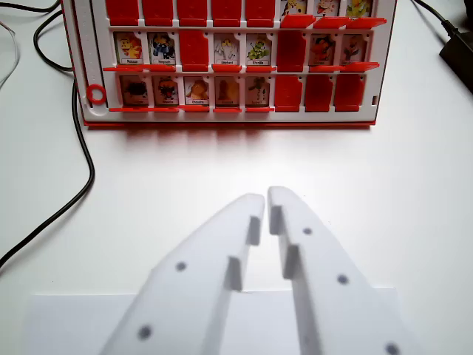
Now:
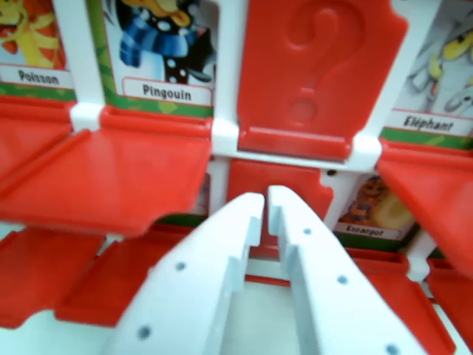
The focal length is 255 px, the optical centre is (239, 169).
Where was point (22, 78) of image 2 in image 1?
[128, 62]
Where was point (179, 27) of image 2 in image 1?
[166, 46]
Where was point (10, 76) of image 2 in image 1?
[124, 61]
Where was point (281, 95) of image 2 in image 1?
[189, 55]
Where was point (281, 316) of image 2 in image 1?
[208, 138]
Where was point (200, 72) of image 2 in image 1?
[172, 55]
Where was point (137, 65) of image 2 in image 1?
[157, 55]
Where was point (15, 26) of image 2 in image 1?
[128, 48]
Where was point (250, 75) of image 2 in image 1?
[181, 52]
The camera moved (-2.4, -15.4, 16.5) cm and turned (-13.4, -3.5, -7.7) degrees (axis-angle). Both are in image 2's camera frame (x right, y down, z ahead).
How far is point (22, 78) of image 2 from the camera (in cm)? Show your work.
In image 1: (128, 62)
Lens distortion: small
With the camera's turn undone = (128, 62) rotated by (13.4, 3.5, 7.7) degrees = (153, -29)
Parallax in x = 153 − 22 = 131 px
Pixels from centre = 153 − 239 = -86 px
Depth = (focal length × move right − pixels from centre × move ahead) / parallax = (255 × (-2.4) − (-86) × 16.5) / 131 = (-612 − (-1419)) / 131 = 807 / 131 = 6.2 cm
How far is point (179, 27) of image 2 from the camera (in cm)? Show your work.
In image 1: (166, 46)
Lens distortion: small
With the camera's turn undone = (166, 46) rotated by (13.4, 3.5, 7.7) degrees = (196, -45)
Parallax in y = -45 − 27 = -72 px
Pixels from centre = -45 − 169 = -214 px
Depth = (focal length × move down − pixels from centre × move ahead) / parallax = (255 × (-15.4) − (-214) × 16.5) / (-72) = (-3927 − (-3531)) / (-72) = -396 / (-72) = 5.5 cm
